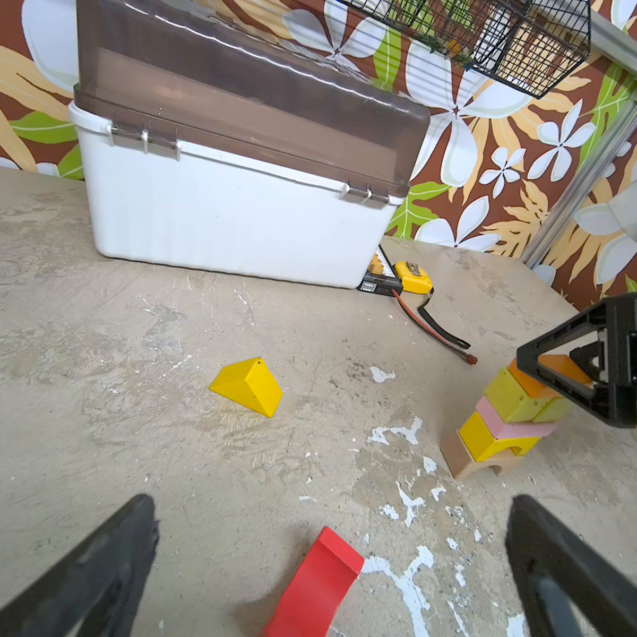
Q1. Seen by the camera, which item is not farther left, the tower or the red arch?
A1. the tower

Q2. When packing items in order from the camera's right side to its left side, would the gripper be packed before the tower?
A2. no

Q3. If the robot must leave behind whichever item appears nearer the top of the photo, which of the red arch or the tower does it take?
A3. the red arch

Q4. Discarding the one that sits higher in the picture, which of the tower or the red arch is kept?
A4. the red arch

